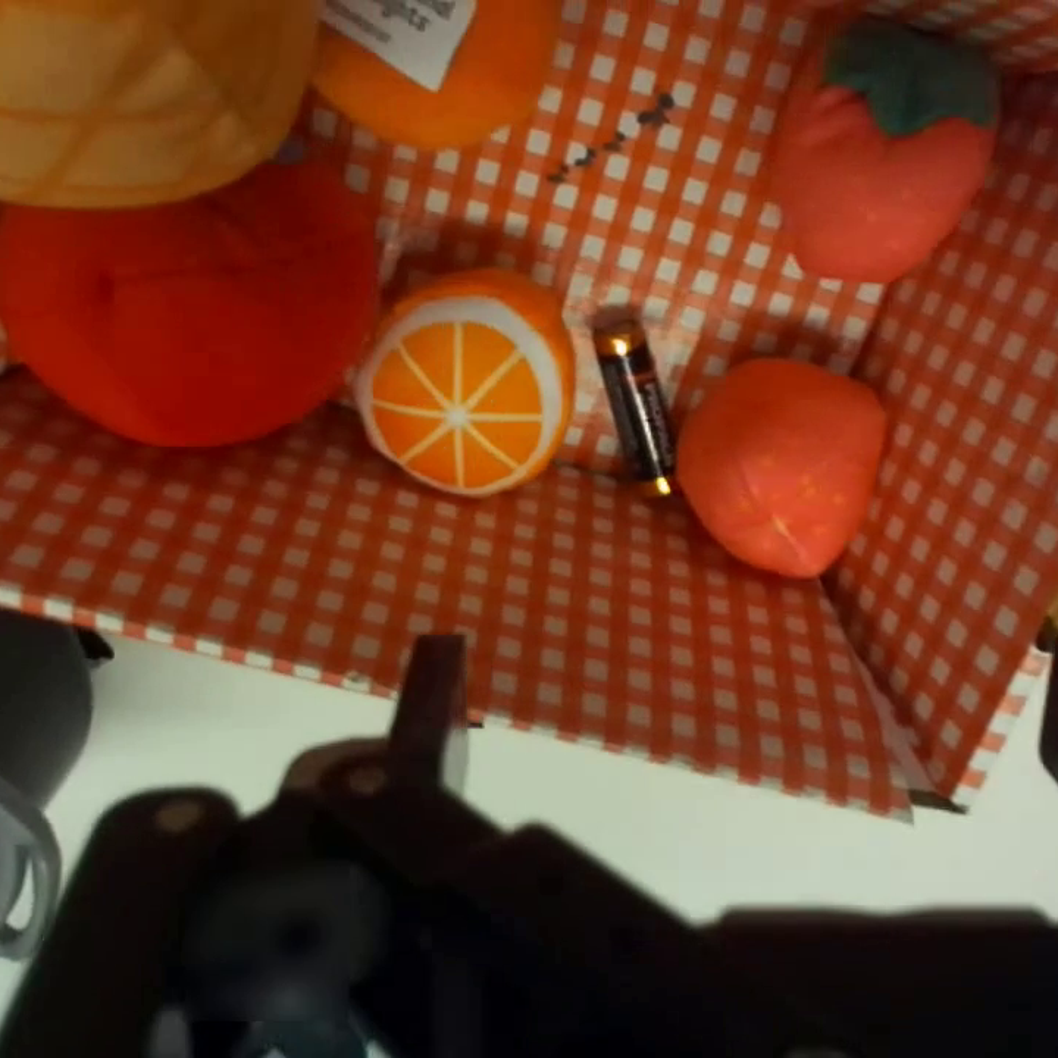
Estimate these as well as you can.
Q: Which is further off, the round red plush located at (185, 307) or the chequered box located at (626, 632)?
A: the chequered box
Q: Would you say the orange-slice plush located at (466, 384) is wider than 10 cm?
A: no
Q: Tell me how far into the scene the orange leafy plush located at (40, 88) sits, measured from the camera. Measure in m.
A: about 0.15 m
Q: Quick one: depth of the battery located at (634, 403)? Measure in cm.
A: about 29 cm
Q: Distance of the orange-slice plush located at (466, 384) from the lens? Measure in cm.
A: about 26 cm
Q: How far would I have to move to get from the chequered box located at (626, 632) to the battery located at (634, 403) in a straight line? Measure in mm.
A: about 65 mm
